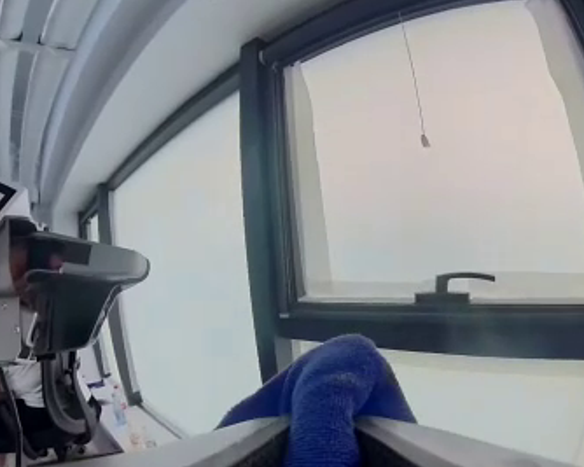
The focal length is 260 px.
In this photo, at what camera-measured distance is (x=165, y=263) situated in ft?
4.213

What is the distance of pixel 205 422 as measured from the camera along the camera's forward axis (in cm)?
108.7

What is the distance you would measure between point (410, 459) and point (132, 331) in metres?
2.073

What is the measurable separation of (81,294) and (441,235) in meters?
0.649

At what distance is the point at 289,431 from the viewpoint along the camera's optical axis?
0.079 meters

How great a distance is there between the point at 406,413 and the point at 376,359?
0.028 metres

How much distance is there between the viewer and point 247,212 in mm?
767

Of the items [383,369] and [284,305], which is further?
[284,305]

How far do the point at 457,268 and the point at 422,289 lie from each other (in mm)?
93

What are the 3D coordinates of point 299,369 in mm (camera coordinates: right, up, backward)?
(2, -55, -99)

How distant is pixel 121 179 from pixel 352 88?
164.7 cm

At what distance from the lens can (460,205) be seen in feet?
1.693

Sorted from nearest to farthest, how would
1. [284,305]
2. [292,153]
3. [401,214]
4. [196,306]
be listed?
[401,214]
[284,305]
[292,153]
[196,306]

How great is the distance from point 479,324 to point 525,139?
403 mm

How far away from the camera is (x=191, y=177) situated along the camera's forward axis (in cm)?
114.3

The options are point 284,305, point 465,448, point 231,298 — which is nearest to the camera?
point 465,448

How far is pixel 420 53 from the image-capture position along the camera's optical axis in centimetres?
58.7

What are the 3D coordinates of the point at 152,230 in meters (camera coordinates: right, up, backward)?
(-0.748, 0.039, -1.383)

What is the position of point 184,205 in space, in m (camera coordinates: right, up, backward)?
(-0.476, 0.133, -1.171)

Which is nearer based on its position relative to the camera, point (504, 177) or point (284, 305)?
point (504, 177)

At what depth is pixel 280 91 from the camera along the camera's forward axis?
0.793m

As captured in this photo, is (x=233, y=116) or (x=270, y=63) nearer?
(x=270, y=63)

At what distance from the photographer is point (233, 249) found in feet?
3.079
